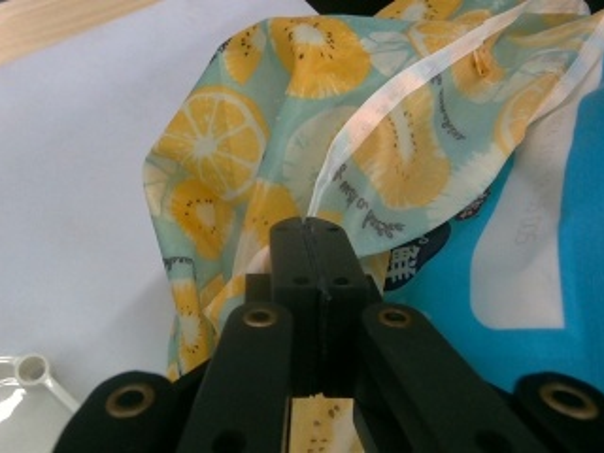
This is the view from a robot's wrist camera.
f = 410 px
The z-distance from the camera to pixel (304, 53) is 128 mm.
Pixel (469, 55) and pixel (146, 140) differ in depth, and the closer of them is pixel (469, 55).
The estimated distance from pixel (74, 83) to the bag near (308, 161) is 281 mm.
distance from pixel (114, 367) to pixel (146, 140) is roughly 176 mm
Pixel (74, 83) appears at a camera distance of 313 mm.
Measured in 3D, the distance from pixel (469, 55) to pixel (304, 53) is 56 mm.
